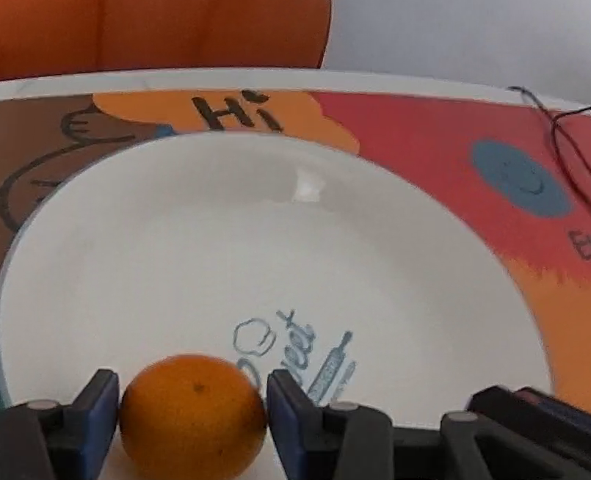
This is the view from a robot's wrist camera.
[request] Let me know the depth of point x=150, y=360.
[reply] 18.4 cm
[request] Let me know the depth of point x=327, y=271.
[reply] 23.9 cm
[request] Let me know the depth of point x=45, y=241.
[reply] 17.2 cm
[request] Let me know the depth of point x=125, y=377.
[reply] 17.3 cm
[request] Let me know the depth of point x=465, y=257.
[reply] 23.7 cm
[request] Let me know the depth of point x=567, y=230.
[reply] 36.1 cm
